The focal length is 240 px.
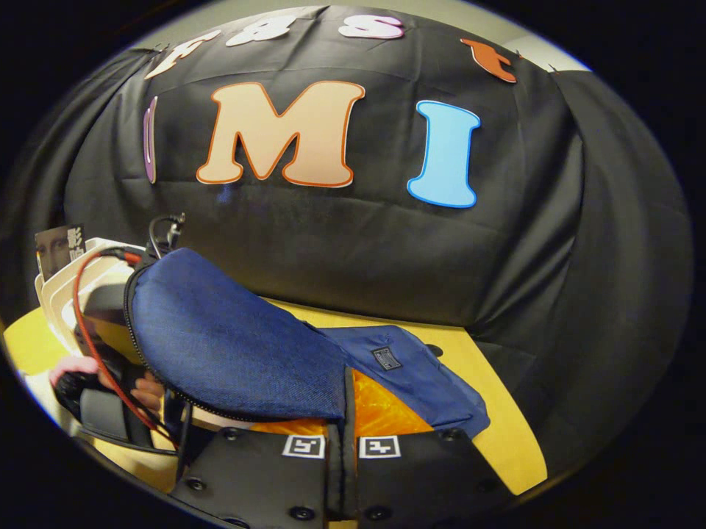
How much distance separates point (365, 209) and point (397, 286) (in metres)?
0.22

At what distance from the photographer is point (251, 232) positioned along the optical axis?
0.55 meters

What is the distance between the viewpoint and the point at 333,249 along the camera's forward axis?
0.56m

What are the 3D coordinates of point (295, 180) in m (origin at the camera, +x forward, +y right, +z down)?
(0.498, -0.129, -0.218)

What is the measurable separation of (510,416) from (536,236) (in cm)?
53.0

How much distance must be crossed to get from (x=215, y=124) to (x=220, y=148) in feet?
0.28

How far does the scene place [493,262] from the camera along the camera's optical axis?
0.55m

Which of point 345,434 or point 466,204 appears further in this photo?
point 466,204

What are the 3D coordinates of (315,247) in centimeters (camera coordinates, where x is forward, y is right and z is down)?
(55.5, -8.9, -4.7)

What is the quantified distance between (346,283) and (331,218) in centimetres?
18.5

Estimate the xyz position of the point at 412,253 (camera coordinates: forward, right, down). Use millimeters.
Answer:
(550, 141, -29)

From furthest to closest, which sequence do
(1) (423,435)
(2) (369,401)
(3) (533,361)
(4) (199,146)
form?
1. (3) (533,361)
2. (4) (199,146)
3. (2) (369,401)
4. (1) (423,435)

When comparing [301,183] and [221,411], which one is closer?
[221,411]

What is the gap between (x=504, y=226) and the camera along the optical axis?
519mm

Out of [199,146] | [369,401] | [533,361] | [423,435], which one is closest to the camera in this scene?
[423,435]

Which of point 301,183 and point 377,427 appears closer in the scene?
point 377,427

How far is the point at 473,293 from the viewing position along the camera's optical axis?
57.5cm

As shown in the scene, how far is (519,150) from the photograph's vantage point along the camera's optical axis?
0.46m

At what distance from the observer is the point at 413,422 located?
8.3 centimetres

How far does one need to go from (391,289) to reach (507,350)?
18.51 inches

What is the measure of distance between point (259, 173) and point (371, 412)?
560 millimetres

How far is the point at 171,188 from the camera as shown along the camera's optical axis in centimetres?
50.4

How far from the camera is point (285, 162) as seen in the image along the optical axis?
0.48 m
